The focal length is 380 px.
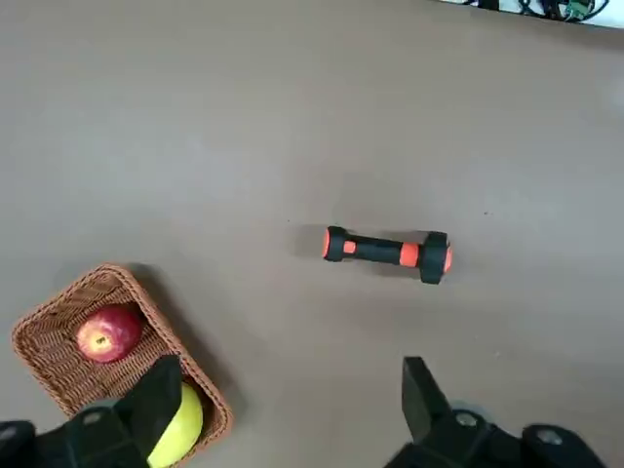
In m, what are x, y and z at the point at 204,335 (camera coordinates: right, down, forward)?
(-0.167, 0.148, 0.578)

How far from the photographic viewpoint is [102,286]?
542 mm

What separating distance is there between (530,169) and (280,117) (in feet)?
1.259

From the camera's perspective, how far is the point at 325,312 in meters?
0.578

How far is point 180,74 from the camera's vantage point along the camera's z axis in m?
0.551

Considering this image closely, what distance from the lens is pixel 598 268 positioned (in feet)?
1.890

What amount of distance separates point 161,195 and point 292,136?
214 mm

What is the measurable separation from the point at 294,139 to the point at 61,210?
0.364 meters

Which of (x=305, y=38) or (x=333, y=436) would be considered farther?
(x=333, y=436)

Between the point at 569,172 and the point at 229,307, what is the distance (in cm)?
55.4

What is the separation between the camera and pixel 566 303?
0.579 meters

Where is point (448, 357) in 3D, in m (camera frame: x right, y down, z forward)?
(0.208, 0.183, 0.583)

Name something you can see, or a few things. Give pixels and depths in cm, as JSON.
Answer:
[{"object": "scanner", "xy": [388, 253], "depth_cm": 51.0}]

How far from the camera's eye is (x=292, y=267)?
573 millimetres

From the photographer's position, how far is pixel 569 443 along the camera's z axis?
8.6 centimetres

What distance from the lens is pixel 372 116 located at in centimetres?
55.9
